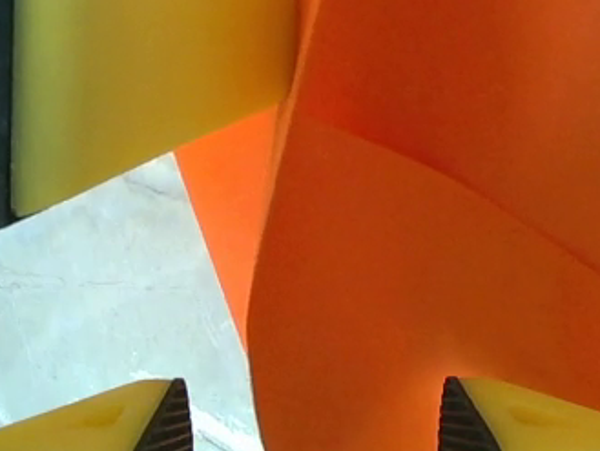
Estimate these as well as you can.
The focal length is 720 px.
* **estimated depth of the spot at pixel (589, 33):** 3 in
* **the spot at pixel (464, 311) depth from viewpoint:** 4 in
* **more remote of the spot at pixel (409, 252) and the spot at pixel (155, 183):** the spot at pixel (155, 183)
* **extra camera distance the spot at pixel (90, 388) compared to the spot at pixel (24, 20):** 4 in
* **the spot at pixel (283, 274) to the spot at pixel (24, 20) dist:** 2 in
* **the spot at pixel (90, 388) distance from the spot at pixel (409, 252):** 4 in
